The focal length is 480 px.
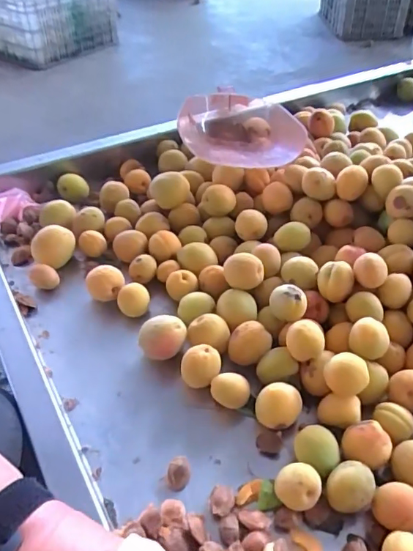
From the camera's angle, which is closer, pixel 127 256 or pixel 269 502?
pixel 269 502

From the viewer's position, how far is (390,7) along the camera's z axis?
2.35 m

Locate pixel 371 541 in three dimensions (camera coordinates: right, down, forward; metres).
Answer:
(0.117, 0.189, 0.345)

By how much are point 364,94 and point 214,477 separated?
750 mm

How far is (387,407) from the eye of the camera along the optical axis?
15.65 inches

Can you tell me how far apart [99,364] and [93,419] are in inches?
2.22

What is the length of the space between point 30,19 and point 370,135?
195.9 cm

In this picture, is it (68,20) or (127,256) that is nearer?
(127,256)

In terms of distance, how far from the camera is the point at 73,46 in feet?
7.65

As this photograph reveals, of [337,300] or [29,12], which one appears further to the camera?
[29,12]

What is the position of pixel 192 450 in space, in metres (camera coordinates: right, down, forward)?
(-0.011, 0.145, 0.406)

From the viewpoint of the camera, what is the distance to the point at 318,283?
0.47 m

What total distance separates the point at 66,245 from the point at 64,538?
0.37m

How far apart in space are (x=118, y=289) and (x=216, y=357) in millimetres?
141

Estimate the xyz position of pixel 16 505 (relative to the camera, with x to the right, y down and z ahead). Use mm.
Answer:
(-100, 121, 260)

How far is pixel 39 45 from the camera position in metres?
2.23

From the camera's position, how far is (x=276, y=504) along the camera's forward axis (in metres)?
0.36

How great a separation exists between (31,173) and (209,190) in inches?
10.07

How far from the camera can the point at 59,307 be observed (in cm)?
53.2

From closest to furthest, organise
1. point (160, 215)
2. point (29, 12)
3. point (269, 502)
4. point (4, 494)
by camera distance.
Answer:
1. point (4, 494)
2. point (269, 502)
3. point (160, 215)
4. point (29, 12)

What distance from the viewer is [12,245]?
1.981 feet

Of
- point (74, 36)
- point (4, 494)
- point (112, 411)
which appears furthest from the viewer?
point (74, 36)

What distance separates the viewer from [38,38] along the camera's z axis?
7.154 feet
